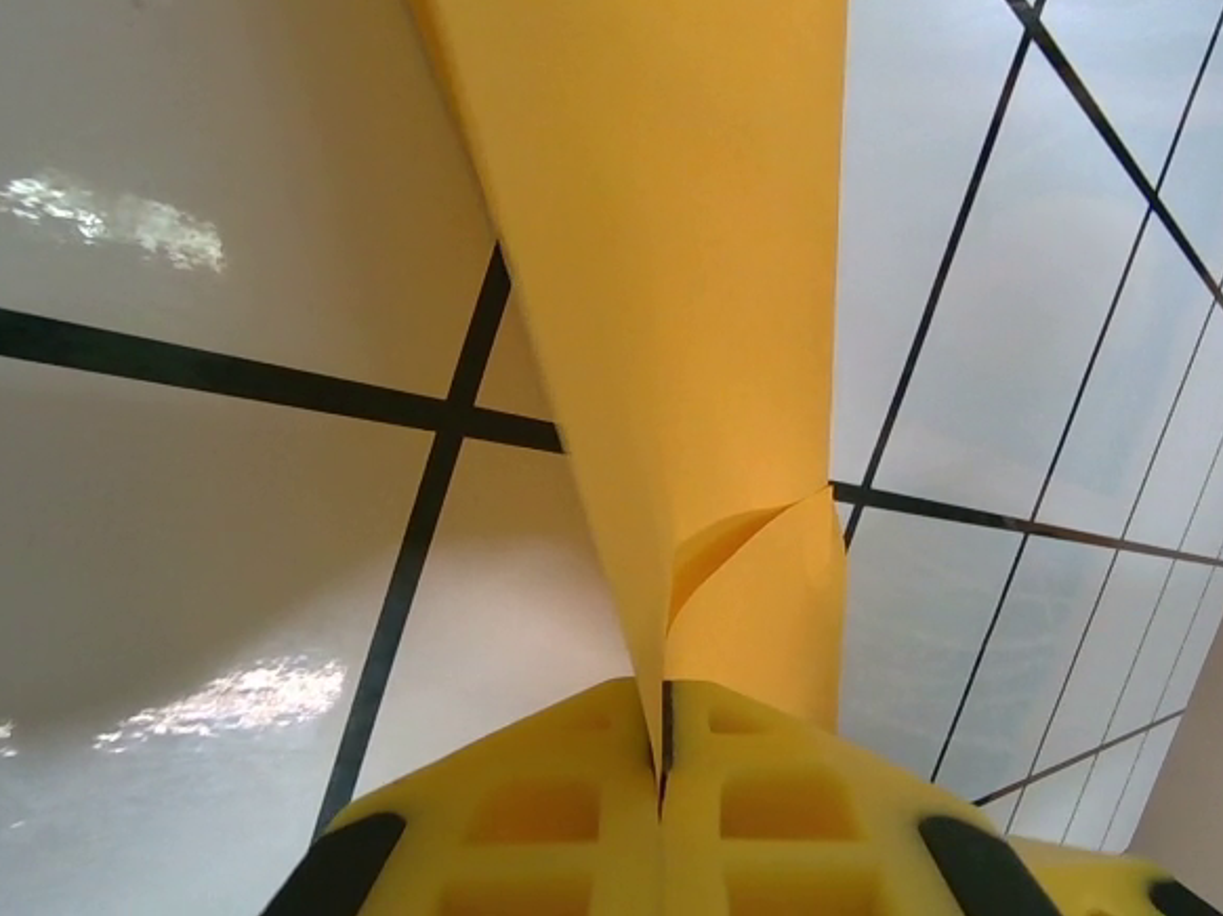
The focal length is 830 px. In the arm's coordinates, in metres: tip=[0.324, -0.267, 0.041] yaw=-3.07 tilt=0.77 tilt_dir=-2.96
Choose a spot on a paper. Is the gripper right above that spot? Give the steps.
Paper: pixel (641, 61)
Spot straight below the gripper: (503, 605)
Gap right in the image ≈ 0.024 m
Gap up in the image ≈ 0.069 m
Image right, in the arm's axes = (cos(yaw), sin(yaw)) = (cos(-3.07), sin(-3.07)) = (-0.997, -0.072)
Image up, in the arm's axes = (-sin(yaw), cos(yaw)) = (0.072, -0.997)
Move = gap right × image right + gap up × image up = 0.024 × (-0.997, -0.072) + 0.069 × (0.072, -0.997) = (-0.019, -0.071) m
Target = tip + move = (0.324, -0.267) + (-0.019, -0.071) = (0.305, -0.338) m
Distance to move = √((-0.019)² + (-0.071)²) = 0.073 m
Lined up (within 0.02 m)? 0.073 ≥ 0.02, so no
